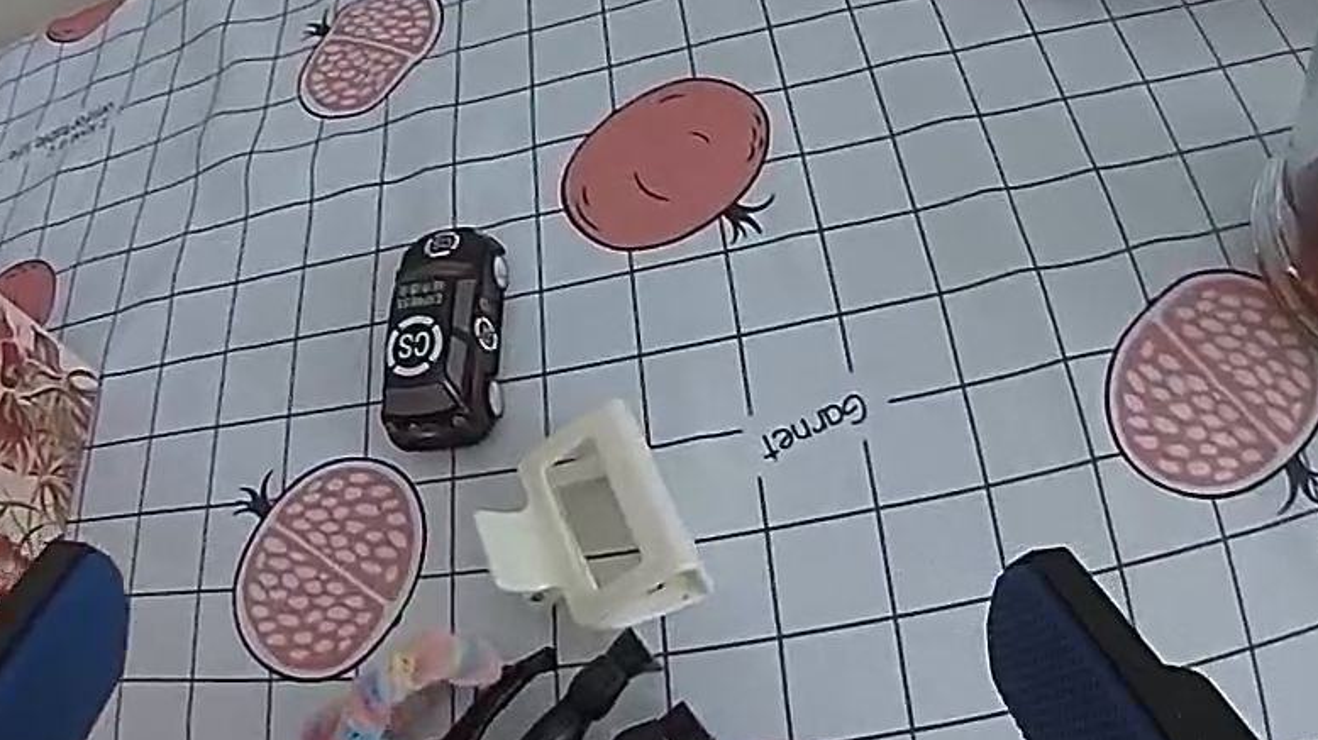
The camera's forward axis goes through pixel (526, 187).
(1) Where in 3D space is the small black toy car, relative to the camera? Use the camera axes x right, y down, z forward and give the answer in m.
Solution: (-0.030, 0.028, 0.293)
